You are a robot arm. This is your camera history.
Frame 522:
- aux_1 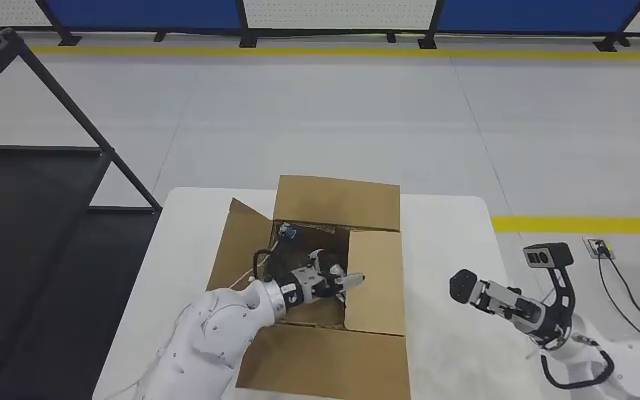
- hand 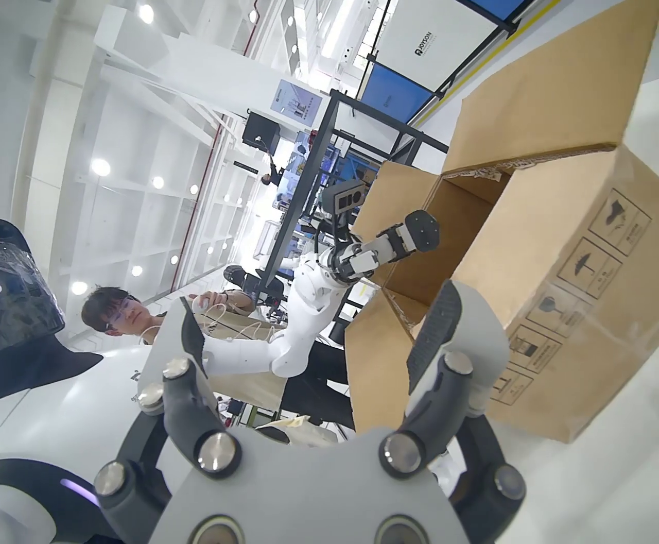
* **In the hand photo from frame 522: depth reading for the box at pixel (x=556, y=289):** 18.0 centimeters.
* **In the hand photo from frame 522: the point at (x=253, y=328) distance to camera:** 103.9 centimeters.
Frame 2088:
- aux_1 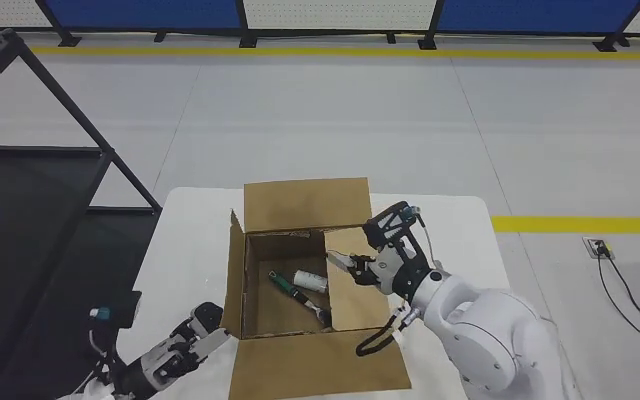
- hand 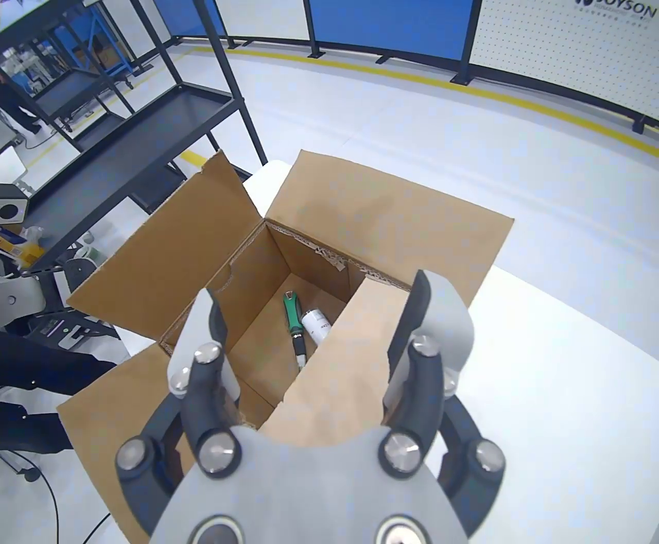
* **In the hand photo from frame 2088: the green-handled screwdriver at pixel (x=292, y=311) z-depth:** 44.9 centimeters.
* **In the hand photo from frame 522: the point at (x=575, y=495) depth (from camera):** 20.7 centimeters.
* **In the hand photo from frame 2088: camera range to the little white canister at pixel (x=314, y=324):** 42.1 centimeters.
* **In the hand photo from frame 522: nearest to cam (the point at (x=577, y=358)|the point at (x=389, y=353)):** The point at (x=577, y=358).
